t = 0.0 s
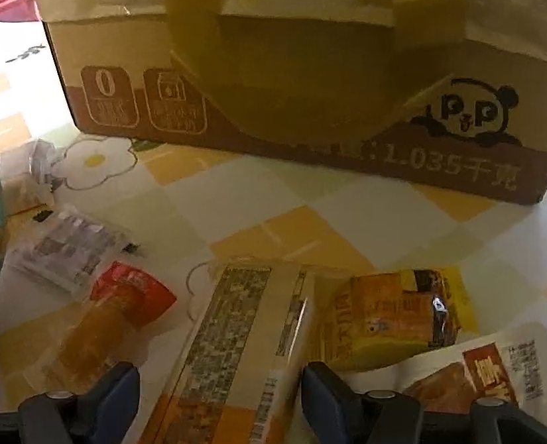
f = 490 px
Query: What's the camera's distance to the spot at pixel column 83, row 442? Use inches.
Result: around 3.3 in
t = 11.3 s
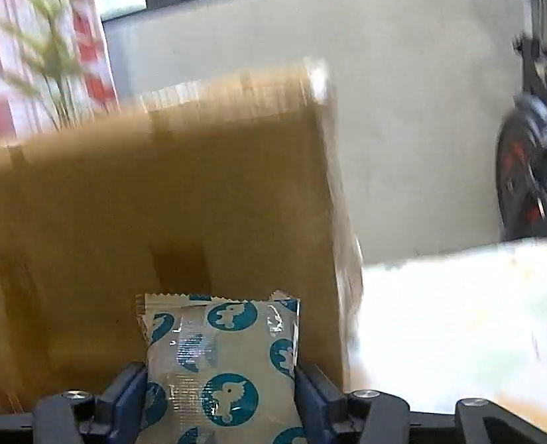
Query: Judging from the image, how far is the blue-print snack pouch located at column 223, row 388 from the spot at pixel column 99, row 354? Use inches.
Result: around 6.5 in
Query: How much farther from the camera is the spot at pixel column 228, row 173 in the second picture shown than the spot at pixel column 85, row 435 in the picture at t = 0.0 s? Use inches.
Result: 5.4 in
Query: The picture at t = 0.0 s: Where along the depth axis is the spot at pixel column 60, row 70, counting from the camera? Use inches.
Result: around 11.1 in
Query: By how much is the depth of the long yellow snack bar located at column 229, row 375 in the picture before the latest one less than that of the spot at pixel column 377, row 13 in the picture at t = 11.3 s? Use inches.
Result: 54.8 in
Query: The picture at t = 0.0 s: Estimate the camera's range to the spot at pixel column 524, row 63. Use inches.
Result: around 7.6 in
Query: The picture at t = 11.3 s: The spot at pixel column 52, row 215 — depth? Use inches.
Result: around 9.6 in
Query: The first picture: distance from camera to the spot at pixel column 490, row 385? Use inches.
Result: around 5.4 in
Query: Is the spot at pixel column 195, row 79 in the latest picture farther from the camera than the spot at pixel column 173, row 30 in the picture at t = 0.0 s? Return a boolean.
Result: true
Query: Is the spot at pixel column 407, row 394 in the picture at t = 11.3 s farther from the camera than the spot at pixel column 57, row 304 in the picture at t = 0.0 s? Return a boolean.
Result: true
